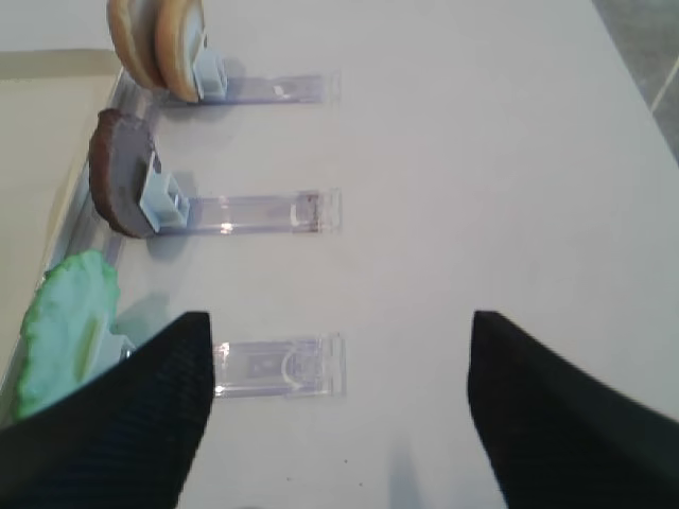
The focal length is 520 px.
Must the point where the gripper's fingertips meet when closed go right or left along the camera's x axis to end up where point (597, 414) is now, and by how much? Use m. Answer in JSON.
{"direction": "right", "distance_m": 0.037}

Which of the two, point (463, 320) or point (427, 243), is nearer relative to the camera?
point (463, 320)

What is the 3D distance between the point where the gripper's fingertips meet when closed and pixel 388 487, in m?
0.211

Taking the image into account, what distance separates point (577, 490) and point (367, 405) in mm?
260

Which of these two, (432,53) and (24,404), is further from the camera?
(432,53)

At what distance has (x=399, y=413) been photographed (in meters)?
0.318

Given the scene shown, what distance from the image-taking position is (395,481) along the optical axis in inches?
11.70

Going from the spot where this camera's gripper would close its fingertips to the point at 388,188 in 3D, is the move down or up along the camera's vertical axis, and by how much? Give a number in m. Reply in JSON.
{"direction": "up", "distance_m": 0.066}

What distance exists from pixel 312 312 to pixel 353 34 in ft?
1.058

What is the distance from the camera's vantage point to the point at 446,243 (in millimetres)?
386

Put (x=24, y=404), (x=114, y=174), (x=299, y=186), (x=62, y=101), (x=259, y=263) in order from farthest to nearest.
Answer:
1. (x=62, y=101)
2. (x=299, y=186)
3. (x=259, y=263)
4. (x=114, y=174)
5. (x=24, y=404)

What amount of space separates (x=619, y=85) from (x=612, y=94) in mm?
17

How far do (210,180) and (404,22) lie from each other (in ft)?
0.916

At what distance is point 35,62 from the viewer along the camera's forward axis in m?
0.508

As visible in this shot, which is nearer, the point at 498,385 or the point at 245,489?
the point at 498,385

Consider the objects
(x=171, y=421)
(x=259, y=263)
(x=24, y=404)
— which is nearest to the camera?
(x=171, y=421)

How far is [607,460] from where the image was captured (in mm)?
64

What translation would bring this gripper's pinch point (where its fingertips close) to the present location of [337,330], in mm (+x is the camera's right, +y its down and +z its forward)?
(-3, 37, 227)

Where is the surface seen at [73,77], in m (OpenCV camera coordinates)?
(-0.265, -0.158, 0.516)

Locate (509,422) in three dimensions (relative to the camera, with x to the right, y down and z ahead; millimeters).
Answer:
(31, 35, 98)

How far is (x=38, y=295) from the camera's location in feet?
0.830

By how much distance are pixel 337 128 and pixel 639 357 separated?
0.948ft

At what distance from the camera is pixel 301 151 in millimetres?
446

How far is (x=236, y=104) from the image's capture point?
19.02 inches

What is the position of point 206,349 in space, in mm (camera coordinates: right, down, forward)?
(-30, 25, 116)

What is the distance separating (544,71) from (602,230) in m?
0.186

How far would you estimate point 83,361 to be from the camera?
28.7cm
